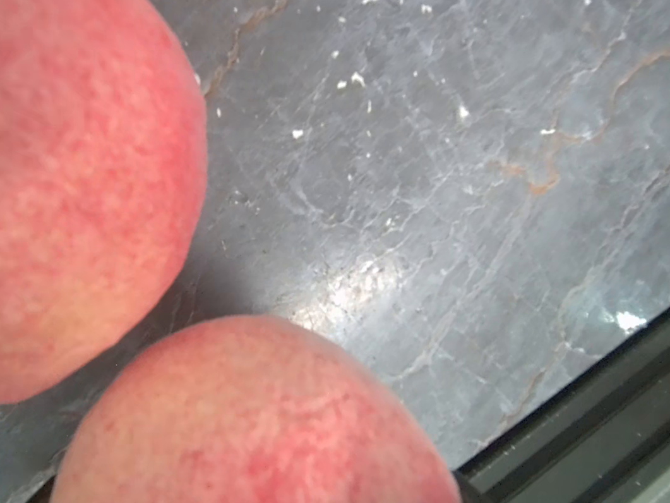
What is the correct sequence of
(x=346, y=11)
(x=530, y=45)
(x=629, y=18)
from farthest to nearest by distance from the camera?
(x=629, y=18), (x=530, y=45), (x=346, y=11)

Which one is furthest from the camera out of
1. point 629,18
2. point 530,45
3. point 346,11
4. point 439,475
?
point 629,18

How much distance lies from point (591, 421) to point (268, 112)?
7.07 inches

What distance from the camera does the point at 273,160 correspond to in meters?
0.134

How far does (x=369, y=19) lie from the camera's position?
14.5cm

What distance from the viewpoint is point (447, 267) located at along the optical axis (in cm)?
16.6

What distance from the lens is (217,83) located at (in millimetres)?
124

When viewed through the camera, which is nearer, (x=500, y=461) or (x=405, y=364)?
(x=405, y=364)

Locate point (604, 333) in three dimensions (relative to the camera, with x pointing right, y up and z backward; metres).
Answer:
(0.109, -0.032, -0.204)

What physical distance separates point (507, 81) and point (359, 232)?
79mm

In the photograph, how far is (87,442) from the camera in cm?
6.9

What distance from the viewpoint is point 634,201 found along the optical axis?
0.673 ft

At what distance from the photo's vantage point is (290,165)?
5.39 inches

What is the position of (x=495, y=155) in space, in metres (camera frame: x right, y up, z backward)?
(0.057, 0.033, -0.172)

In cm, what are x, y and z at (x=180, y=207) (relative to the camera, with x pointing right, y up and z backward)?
(-2.6, 0.7, -6.7)

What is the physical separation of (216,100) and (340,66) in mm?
43

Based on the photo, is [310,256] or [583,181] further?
[583,181]

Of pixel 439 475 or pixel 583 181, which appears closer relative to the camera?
pixel 439 475

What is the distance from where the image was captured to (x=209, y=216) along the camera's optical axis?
0.126 m

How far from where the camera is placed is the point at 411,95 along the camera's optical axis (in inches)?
6.08

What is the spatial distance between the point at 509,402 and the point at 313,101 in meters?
0.134

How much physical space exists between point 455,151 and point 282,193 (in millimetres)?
67

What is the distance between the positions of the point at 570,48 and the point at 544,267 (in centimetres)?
7.9
